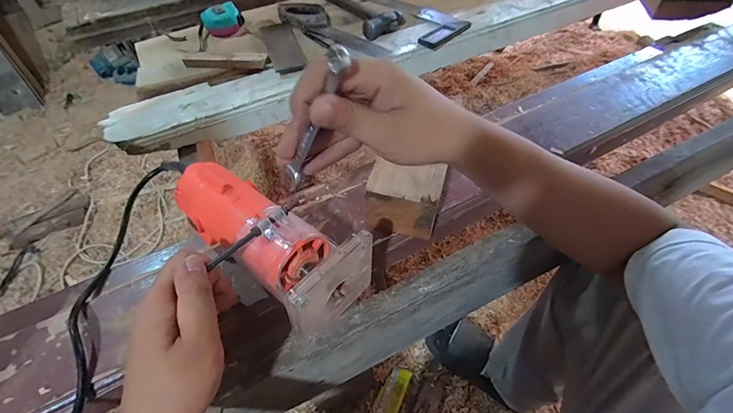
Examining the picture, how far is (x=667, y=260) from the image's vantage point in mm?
294

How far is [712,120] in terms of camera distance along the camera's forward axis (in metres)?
1.10

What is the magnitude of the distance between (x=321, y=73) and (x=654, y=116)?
52.6 centimetres

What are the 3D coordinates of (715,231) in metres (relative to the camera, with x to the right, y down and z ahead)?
(0.972, 0.071, 0.961)

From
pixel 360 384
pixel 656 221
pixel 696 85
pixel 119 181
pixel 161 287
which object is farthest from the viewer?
pixel 119 181

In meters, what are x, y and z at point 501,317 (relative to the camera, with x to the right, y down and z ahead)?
(0.342, 0.282, 0.876)

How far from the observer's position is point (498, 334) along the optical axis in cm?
85.6

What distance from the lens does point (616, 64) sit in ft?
1.90

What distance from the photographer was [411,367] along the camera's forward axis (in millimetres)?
817

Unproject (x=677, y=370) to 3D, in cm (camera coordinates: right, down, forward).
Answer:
(23.8, 12.5, 26.5)

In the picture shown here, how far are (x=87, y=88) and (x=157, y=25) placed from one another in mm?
963

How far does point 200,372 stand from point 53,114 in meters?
1.74

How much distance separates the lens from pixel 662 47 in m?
0.59

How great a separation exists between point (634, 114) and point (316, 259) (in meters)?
0.49

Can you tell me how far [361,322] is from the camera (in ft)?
1.22

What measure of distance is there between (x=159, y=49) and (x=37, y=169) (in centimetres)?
95.6

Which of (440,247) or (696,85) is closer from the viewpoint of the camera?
(696,85)

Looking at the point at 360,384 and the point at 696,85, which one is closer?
the point at 696,85

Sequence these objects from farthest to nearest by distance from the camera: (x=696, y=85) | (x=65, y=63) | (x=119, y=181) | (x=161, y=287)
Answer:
(x=65, y=63) > (x=119, y=181) > (x=696, y=85) > (x=161, y=287)

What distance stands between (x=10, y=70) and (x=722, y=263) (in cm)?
206.9

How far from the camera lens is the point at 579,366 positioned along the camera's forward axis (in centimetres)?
46.4

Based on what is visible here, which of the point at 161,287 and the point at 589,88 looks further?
the point at 589,88

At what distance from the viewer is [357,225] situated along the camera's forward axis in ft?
1.27
